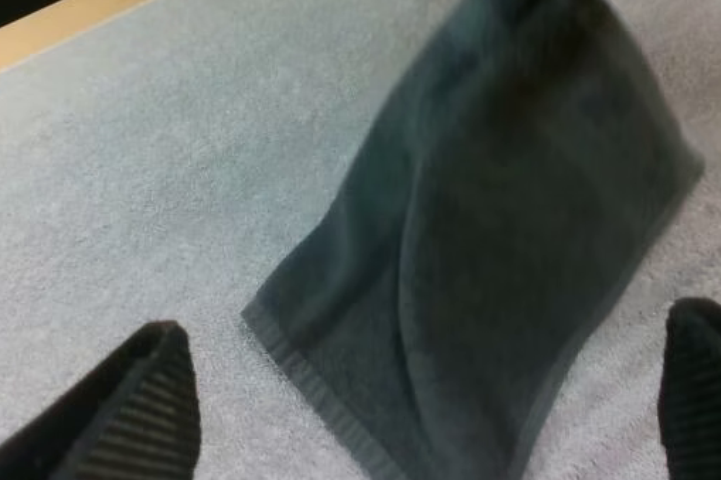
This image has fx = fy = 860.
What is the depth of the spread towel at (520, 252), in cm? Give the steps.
True span ≈ 18.4 cm
Edge pixels: (361, 146), (608, 311)
Apparent span = √((608 - 361)² + (311 - 146)²) = 297 px
Depth = focal length × true span / apparent span = 860 × 18.4 / 297 = 53.3 cm
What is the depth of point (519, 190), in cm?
50.5
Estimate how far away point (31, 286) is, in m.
0.509
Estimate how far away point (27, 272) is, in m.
0.516
